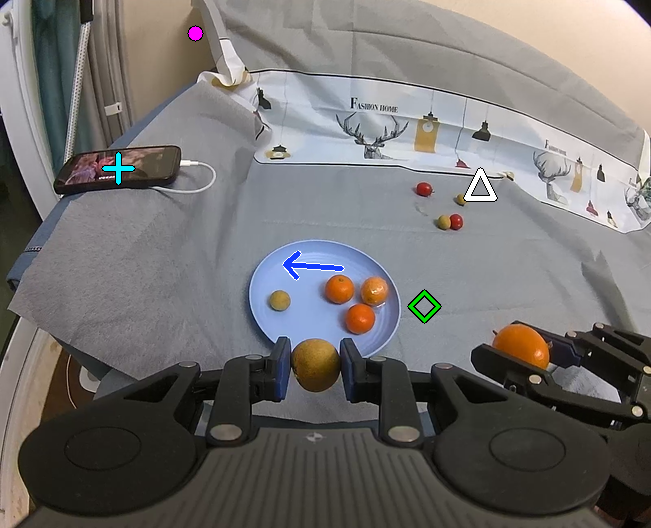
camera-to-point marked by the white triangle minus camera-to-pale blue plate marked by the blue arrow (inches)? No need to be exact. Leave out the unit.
9
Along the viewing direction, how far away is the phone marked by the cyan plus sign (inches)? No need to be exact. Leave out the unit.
11
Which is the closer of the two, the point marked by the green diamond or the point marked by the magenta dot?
point marked by the green diamond
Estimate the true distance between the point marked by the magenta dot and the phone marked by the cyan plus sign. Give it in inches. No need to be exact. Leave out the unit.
28
